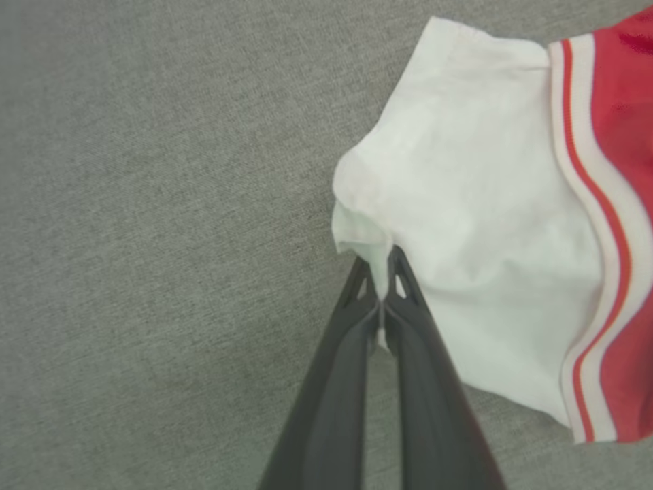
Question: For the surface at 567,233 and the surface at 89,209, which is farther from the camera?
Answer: the surface at 89,209

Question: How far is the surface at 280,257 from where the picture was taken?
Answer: 131 millimetres

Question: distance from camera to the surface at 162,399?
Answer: 136 millimetres

